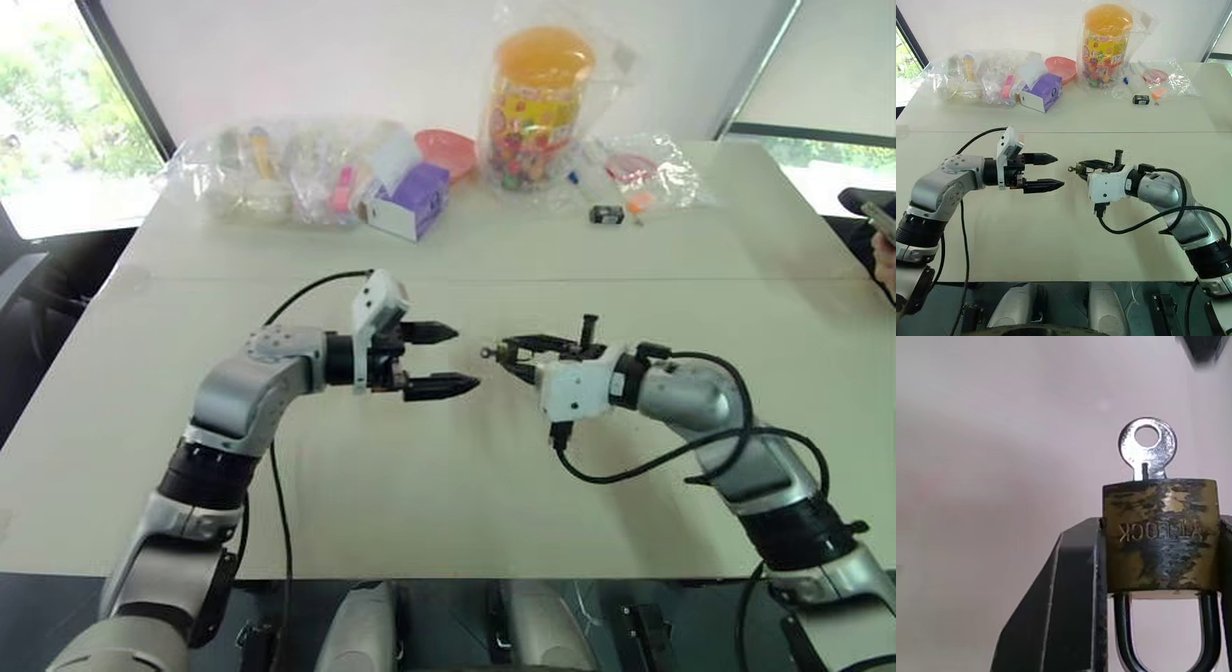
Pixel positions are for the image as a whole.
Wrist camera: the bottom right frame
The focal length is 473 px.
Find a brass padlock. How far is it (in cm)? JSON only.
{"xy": [1162, 536], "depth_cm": 8.9}
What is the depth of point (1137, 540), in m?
0.09
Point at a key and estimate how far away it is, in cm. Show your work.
Pixel: (1148, 446)
Endpoints: (1148, 417), (1148, 478)
Span in pixels = 478 − 417 = 61 px
Physical span ≈ 1.3 cm
Distance from the camera = focal length × physical span / span in pixels = 473 × 1.3 / 61 = 10.1 cm
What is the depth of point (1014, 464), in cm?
15.5
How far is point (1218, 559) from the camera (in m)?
0.09
